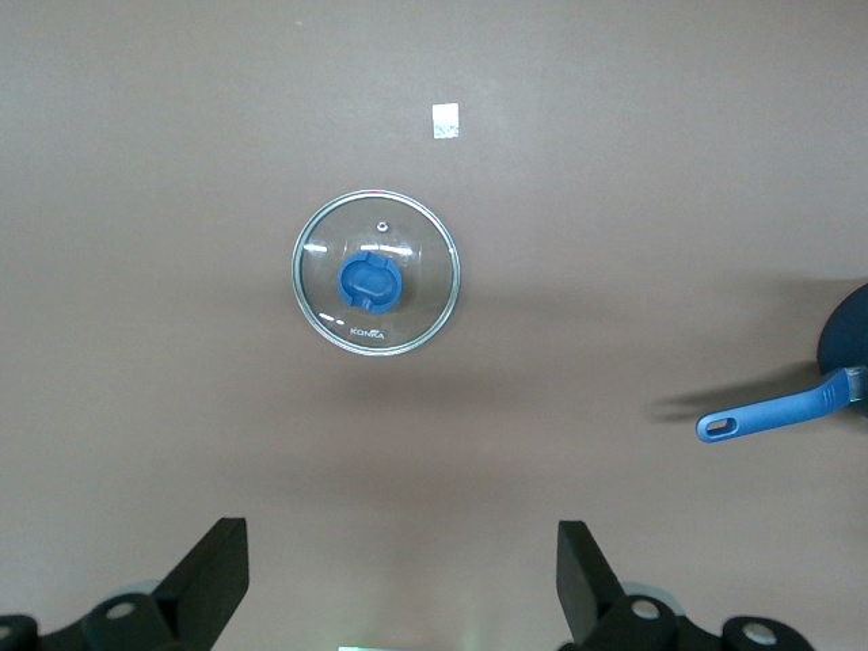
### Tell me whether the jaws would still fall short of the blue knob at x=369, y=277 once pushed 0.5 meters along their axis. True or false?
false

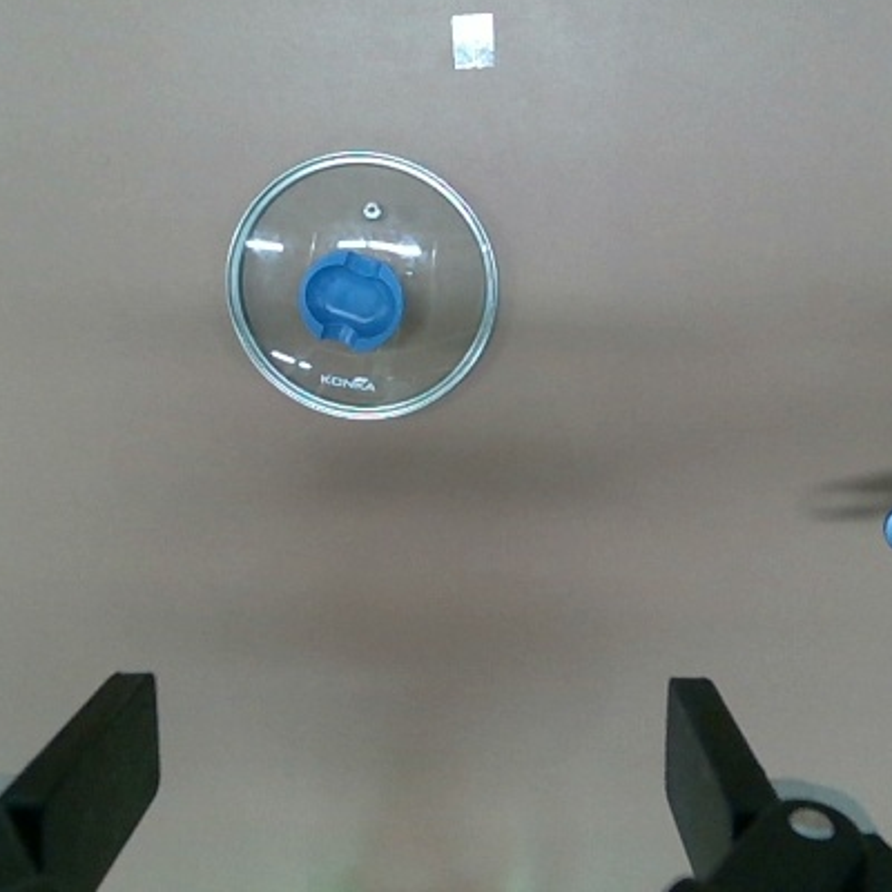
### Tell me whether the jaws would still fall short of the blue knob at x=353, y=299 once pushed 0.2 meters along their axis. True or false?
true

